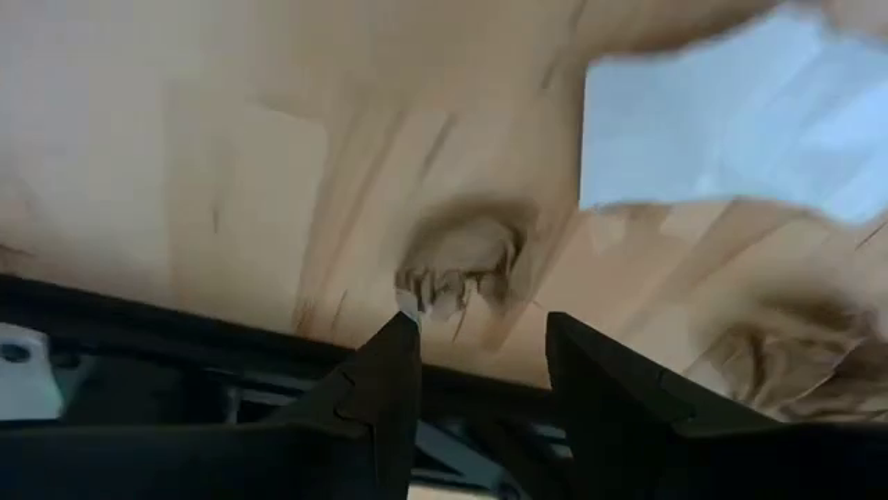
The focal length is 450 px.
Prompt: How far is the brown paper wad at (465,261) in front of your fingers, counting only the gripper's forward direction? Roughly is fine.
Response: about 5 cm

